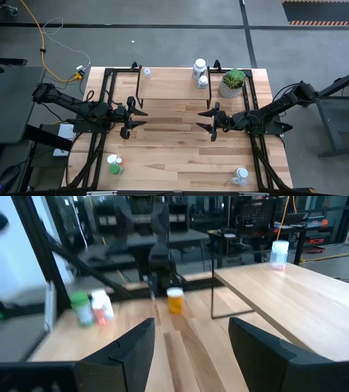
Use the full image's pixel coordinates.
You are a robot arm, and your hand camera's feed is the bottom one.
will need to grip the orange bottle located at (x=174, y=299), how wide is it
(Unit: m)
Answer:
0.044 m
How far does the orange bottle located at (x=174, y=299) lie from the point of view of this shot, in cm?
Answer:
52.0 cm
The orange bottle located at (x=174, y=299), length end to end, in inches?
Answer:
3.2 in
